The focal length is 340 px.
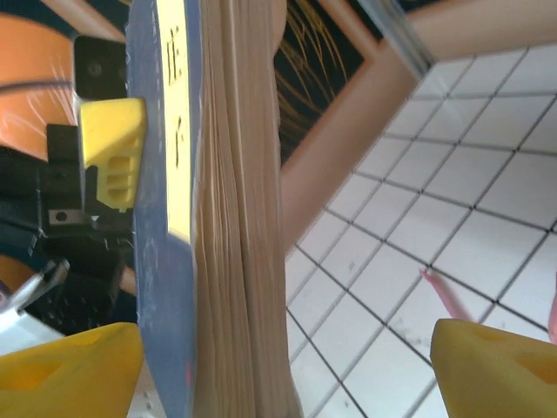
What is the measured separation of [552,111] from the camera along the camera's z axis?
46.2 cm

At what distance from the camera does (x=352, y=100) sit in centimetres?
75.8

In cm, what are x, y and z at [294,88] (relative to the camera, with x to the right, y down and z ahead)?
(3.4, -25.7, 71.0)

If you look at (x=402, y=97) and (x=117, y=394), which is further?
(x=402, y=97)

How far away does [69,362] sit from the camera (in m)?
0.069

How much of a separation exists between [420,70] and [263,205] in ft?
2.686

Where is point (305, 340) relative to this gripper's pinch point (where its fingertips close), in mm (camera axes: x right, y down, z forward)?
(42, 174, 468)

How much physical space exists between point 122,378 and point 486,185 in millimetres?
515

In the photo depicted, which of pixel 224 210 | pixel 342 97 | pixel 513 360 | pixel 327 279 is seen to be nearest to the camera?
pixel 513 360

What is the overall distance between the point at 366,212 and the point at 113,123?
1.732 feet

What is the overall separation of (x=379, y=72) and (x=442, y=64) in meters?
0.129

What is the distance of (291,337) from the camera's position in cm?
58.7

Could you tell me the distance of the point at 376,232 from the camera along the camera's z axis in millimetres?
580

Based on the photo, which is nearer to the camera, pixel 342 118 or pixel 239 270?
pixel 239 270

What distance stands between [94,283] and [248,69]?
0.849ft

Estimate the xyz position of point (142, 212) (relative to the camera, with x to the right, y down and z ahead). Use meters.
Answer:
(-0.070, 0.000, 0.176)

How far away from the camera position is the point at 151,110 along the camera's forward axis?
5.85 inches

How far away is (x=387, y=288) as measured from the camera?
49.7 centimetres

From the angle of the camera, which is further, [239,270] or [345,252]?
[345,252]

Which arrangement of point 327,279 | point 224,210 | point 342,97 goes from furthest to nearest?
point 342,97 → point 327,279 → point 224,210

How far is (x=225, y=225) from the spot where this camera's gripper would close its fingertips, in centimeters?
3.5

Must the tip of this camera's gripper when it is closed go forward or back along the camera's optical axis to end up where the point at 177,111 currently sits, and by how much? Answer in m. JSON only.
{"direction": "forward", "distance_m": 0.021}

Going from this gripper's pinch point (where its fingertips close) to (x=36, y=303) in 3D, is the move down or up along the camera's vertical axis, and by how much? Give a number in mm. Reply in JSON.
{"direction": "down", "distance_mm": 40}

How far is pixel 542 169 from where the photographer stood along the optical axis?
0.426 meters

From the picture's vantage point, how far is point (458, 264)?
1.435 ft

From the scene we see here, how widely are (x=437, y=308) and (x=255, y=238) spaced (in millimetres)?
397

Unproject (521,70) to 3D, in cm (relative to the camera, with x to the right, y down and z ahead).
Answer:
(39.1, -22.9, 54.6)
